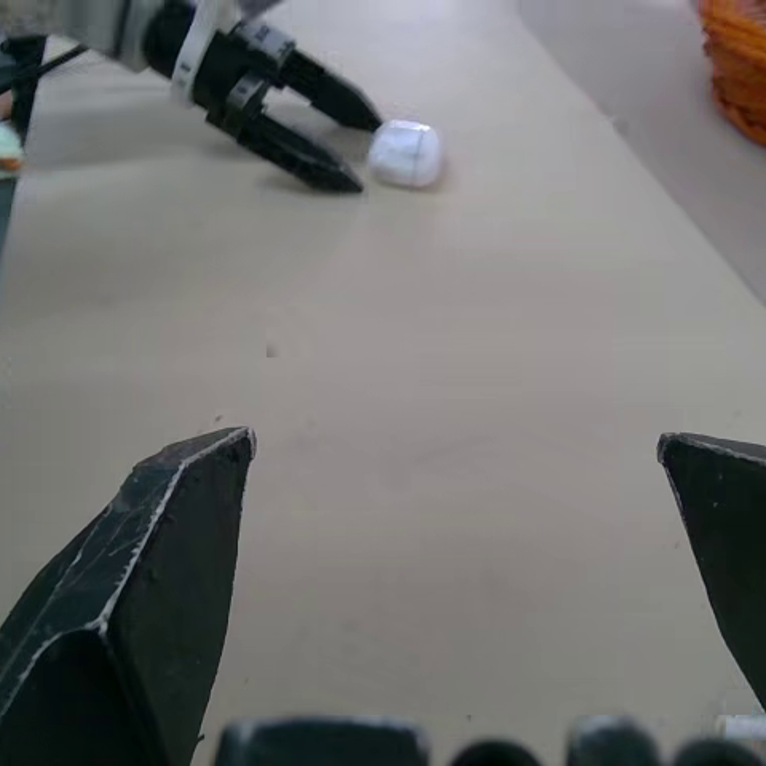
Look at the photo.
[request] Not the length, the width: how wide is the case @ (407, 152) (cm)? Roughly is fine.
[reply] 4 centimetres.
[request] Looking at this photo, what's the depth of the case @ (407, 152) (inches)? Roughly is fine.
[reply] 14 inches.
